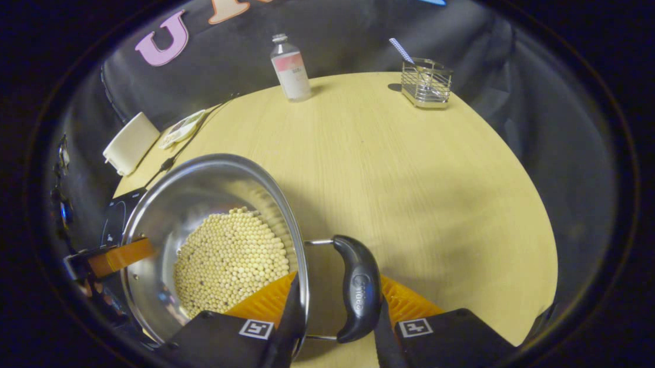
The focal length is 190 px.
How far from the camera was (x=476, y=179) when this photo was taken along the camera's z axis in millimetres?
193

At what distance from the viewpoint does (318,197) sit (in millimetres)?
220

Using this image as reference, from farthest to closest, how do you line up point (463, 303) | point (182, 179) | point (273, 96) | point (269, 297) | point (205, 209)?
point (273, 96) > point (205, 209) > point (182, 179) > point (463, 303) > point (269, 297)

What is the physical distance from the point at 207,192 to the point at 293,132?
0.182 meters

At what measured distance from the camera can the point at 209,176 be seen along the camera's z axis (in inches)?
7.29

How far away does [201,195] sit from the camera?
0.657 ft

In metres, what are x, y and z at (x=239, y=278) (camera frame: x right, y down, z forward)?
(-0.095, 0.112, 0.163)

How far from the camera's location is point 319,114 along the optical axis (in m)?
0.334

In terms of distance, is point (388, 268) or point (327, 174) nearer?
point (388, 268)

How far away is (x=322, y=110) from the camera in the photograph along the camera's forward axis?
1.127 ft

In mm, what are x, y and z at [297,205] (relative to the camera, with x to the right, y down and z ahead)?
(-35, 28, 219)

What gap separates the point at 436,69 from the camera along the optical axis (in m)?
0.225

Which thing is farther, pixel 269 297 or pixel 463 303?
pixel 463 303

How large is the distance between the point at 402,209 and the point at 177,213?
0.931 ft

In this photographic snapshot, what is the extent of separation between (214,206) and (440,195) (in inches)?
10.96

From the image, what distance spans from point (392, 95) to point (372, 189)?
0.900ft

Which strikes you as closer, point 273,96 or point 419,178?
point 419,178

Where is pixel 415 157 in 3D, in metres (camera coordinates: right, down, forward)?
(0.117, -0.042, 0.233)

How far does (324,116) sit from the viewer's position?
0.327 meters

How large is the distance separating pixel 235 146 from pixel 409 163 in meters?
0.300

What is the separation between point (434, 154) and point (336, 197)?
153 millimetres

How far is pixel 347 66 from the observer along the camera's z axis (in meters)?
0.447

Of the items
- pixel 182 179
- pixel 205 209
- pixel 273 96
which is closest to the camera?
pixel 182 179
